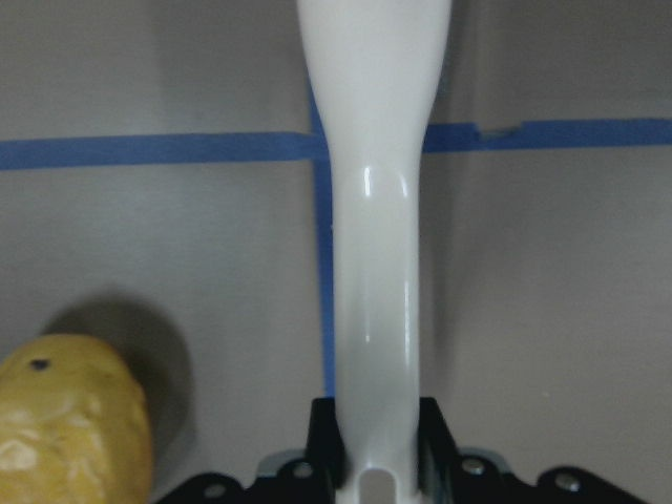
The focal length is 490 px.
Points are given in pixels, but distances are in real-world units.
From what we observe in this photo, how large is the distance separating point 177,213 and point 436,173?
9.6cm

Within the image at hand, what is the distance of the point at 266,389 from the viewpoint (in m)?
0.20

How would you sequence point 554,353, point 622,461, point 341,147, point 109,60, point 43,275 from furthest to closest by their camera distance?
point 622,461 → point 554,353 → point 43,275 → point 109,60 → point 341,147

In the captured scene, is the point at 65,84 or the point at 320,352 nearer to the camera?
the point at 65,84

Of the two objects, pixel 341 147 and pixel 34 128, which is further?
pixel 34 128

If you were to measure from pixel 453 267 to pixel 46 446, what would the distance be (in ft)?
0.51

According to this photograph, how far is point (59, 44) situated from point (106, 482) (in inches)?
5.76

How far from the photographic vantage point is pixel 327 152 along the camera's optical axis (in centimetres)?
17.4

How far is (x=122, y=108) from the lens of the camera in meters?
0.17

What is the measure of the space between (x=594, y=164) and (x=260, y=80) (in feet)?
0.41

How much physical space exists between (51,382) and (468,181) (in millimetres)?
161

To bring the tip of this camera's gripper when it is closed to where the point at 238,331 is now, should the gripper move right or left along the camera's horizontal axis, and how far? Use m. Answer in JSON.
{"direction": "left", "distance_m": 0.052}

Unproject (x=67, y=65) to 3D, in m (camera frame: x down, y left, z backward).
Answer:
(-0.060, 0.090, -0.159)

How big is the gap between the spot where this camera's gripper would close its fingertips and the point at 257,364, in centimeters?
6.2

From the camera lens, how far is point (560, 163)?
18.1 cm

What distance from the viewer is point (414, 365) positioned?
0.14 m

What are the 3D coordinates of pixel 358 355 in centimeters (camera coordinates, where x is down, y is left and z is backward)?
(3.0, -0.5, -13.9)

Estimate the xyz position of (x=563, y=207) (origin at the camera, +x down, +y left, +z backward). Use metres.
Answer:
(-0.016, -0.085, -0.186)

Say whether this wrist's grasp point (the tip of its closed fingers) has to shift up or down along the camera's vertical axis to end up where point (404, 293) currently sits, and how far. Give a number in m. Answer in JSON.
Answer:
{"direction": "up", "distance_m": 0.047}

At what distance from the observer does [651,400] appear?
8.64 inches

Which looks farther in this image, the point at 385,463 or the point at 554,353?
the point at 554,353

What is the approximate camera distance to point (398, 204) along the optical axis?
0.14 m

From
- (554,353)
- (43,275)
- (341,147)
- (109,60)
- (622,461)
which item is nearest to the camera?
(341,147)

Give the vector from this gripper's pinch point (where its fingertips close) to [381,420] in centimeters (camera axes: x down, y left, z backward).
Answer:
(-1.1, 0.0, 2.0)

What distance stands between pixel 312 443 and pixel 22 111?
0.14 m

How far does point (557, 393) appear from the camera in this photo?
0.704ft

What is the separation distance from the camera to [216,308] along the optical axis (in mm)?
191
